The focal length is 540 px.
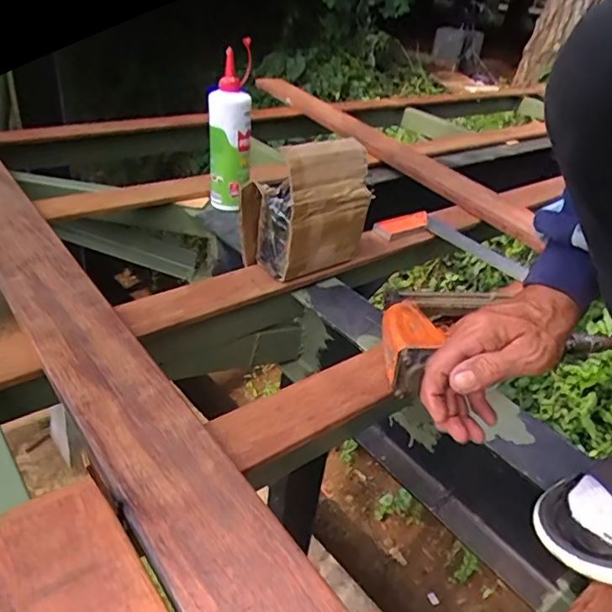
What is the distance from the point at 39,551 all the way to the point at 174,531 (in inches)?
3.41

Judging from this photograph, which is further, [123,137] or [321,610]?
[123,137]

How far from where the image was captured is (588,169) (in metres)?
0.277

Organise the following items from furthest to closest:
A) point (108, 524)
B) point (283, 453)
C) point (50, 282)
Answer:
point (50, 282)
point (283, 453)
point (108, 524)

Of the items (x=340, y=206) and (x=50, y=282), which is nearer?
(x=50, y=282)

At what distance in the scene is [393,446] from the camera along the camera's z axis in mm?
694

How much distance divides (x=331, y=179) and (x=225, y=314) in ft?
0.694

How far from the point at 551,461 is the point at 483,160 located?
0.961 meters

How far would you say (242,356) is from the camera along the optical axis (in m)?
0.729

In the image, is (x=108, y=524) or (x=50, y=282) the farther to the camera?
(x=50, y=282)

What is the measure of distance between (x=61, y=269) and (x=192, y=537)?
39.1 cm

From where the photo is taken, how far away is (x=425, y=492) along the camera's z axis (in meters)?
0.649

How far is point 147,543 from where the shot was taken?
0.366 m

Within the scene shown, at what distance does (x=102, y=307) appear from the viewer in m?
0.594

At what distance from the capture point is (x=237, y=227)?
0.867m

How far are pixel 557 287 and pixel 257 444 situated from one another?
0.276m

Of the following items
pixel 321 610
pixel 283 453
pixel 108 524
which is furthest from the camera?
pixel 283 453

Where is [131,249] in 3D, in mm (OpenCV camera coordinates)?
(-317, -103, 975)

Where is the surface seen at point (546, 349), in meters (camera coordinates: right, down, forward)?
(0.163, 0.029, 0.363)

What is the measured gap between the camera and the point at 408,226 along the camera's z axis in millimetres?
870

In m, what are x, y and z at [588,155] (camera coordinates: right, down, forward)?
(0.144, -0.077, 0.273)

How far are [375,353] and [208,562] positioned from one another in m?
0.299

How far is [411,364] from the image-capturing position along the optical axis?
20.38 inches
